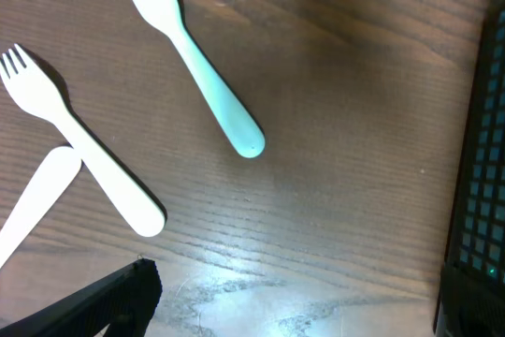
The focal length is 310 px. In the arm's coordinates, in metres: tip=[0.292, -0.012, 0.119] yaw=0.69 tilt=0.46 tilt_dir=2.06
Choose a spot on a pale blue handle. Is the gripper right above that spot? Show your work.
Pale blue handle: at (239, 126)
Where the gripper would land: (278, 212)
Error right in the image: about -0.028 m
Error up in the image: about 0.062 m
Image right, in the arm's axes = (cos(yaw), sin(yaw)) = (cos(0.69), sin(0.69)) = (0.771, 0.637)
Image up, in the arm's axes = (-sin(yaw), cos(yaw)) = (-0.637, 0.771)
Move = error right * image right + error up * image up = -0.028 * (0.771, 0.637) + 0.062 * (-0.637, 0.771) = (-0.061, 0.030) m
New position = tip + move = (0.292, -0.012) + (-0.061, 0.030) = (0.231, 0.018) m
Distance to move = sqrt((-0.061)^2 + 0.030^2) = 0.068 m
Lined up (within 0.02 m)? 0.068 >= 0.02, so no
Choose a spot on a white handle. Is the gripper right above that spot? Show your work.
White handle: at (58, 168)
Where the gripper would land: (278, 212)
Error right in the image: about -0.154 m
Error up in the image: about 0.031 m
Image right, in the arm's axes = (cos(yaw), sin(yaw)) = (cos(0.69), sin(0.69)) = (0.771, 0.637)
Image up, in the arm's axes = (-sin(yaw), cos(yaw)) = (-0.637, 0.771)
Move = error right * image right + error up * image up = -0.154 * (0.771, 0.637) + 0.031 * (-0.637, 0.771) = (-0.138, -0.074) m
New position = tip + move = (0.292, -0.012) + (-0.138, -0.074) = (0.154, -0.086) m
Distance to move = sqrt((-0.138)^2 + (-0.074)^2) = 0.157 m
Lined up (within 0.02 m)? 0.157 >= 0.02, so no
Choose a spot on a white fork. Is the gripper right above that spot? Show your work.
White fork: at (34, 92)
Where the gripper would land: (278, 212)
Error right in the image: about -0.166 m
Error up in the image: about 0.082 m
Image right, in the arm's axes = (cos(yaw), sin(yaw)) = (cos(0.69), sin(0.69)) = (0.771, 0.637)
Image up, in the arm's axes = (-sin(yaw), cos(yaw)) = (-0.637, 0.771)
Move = error right * image right + error up * image up = -0.166 * (0.771, 0.637) + 0.082 * (-0.637, 0.771) = (-0.180, -0.043) m
New position = tip + move = (0.292, -0.012) + (-0.180, -0.043) = (0.112, -0.055) m
Distance to move = sqrt((-0.180)^2 + (-0.043)^2) = 0.185 m
Lined up (within 0.02 m)? 0.185 >= 0.02, so no
